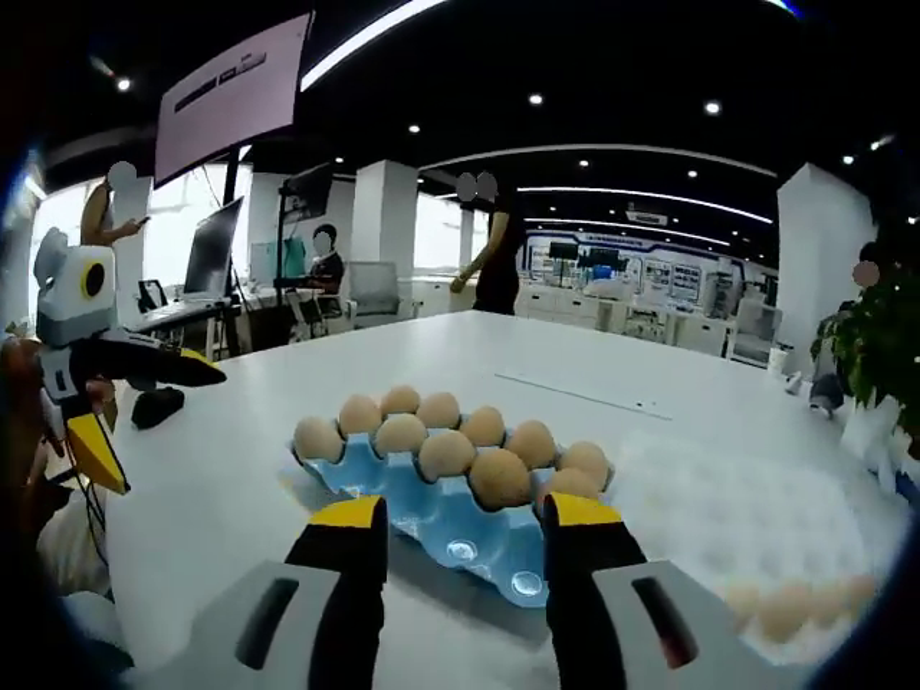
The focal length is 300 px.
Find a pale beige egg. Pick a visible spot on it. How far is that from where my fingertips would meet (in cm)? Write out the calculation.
Where the fingertips would meet: at (490, 480), depth ≈ 12.8 cm
Pale beige egg: at (483, 427), depth ≈ 24.9 cm
Forward = object depth - fingertip depth = 24.9 - 12.8 = 12.1 cm
Right of the fingertips ≈ 0.4 cm
Down from the fingertips ≈ 0.4 cm
Straight-line distance = sqrt(forward^2 + right^2 + down^2) = sqrt(12.1^2 + 0.4^2 + 0.4^2) = 12.1 cm
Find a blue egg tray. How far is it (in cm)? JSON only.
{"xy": [496, 545], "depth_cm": 15.3}
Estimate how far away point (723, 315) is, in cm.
230.3
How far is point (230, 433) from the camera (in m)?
0.263
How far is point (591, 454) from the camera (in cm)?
20.5
